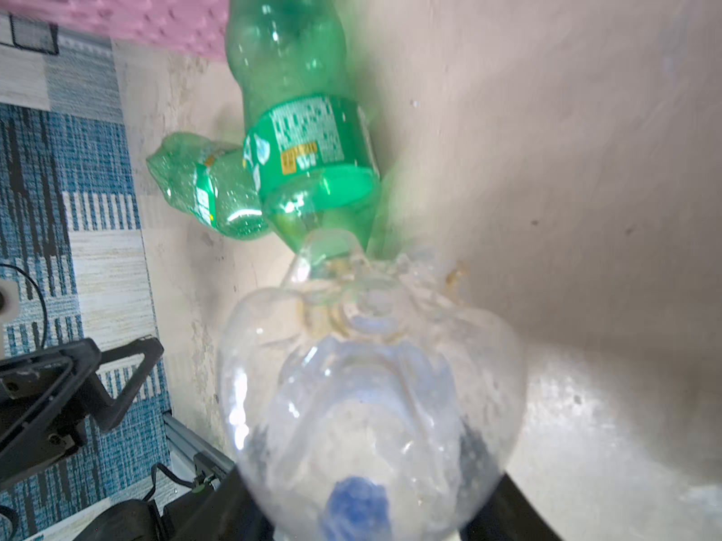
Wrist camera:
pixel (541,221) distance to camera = 11.7 centimeters.
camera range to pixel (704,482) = 9.4 centimeters.
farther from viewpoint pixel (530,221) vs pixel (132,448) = Pixel (132,448).
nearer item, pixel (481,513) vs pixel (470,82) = Pixel (481,513).
